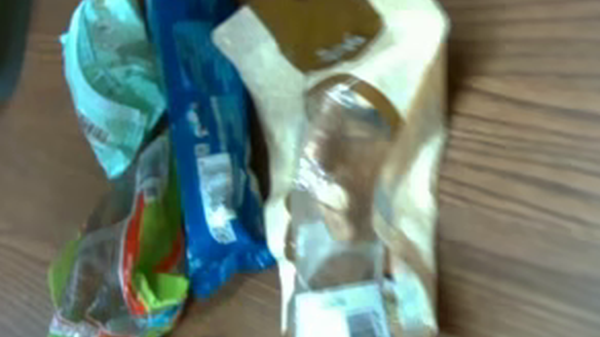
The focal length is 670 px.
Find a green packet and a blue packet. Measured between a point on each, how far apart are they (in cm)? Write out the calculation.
Green packet: pixel (120, 284), depth ≈ 36.5 cm
Blue packet: pixel (190, 7), depth ≈ 37.2 cm
Gap in the image plane ≈ 15.9 cm
Depth gap = 37.2 - 36.5 = 0.7 cm
Straight-line distance = sqrt(gap in the image plane^2 + depth gap^2) = sqrt(15.9^2 + 0.7^2) = 15.9 cm
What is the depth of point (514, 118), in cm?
28.5
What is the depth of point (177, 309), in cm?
38.3
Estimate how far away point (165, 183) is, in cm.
38.5
